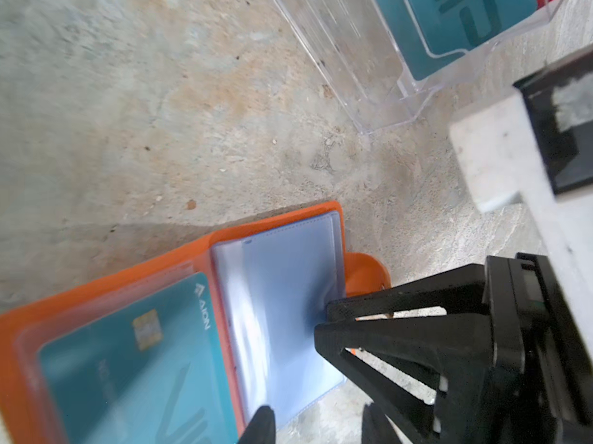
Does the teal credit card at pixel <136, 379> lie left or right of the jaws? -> left
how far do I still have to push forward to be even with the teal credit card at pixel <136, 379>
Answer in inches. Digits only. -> 0.7
